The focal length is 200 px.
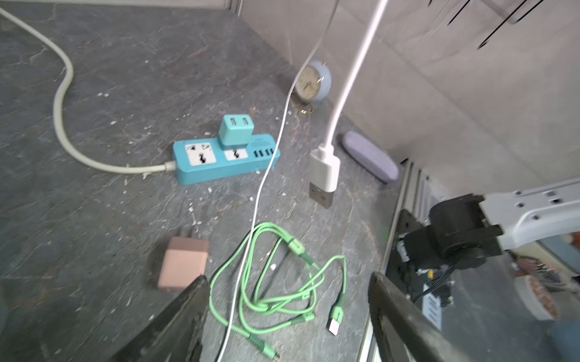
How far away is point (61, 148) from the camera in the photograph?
0.238 meters

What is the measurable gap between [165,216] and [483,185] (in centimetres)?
75.4

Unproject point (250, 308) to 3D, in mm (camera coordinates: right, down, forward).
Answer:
(-46, 148, 237)

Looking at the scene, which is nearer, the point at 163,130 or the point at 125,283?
the point at 125,283

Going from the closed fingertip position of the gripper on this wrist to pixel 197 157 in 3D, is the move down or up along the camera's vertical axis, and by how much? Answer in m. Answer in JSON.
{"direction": "up", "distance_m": 0.071}

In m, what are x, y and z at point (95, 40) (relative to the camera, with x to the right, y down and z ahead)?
(-0.330, -0.211, 0.344)

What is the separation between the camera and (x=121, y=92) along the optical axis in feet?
1.029

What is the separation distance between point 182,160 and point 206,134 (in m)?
0.090

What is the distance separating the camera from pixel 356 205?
41.1 centimetres

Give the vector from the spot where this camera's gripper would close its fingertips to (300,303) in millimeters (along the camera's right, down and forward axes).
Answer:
(14, 109, 169)

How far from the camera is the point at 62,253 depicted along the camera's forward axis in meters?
0.194

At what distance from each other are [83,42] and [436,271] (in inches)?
28.51

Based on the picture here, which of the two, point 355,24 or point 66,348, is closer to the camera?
point 66,348

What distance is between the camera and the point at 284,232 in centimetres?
29.4

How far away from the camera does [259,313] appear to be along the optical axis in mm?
238

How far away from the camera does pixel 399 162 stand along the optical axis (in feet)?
2.138

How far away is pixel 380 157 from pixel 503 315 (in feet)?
1.295

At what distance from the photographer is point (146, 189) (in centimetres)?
25.5

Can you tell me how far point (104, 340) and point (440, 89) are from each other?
2.374 feet

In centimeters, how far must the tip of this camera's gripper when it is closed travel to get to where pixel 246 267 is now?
18.0

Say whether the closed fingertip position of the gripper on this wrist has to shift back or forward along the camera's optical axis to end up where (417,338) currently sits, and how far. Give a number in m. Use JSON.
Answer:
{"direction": "back", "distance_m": 0.033}

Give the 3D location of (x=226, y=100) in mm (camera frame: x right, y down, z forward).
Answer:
(-127, -137, 407)

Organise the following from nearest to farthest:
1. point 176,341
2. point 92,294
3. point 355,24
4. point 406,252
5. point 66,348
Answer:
point 176,341 → point 66,348 → point 92,294 → point 406,252 → point 355,24

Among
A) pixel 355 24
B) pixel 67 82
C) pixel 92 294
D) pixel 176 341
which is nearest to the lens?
pixel 176 341

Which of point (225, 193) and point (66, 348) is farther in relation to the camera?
point (225, 193)

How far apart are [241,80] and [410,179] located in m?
0.506

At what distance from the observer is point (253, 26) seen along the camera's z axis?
71.0 centimetres
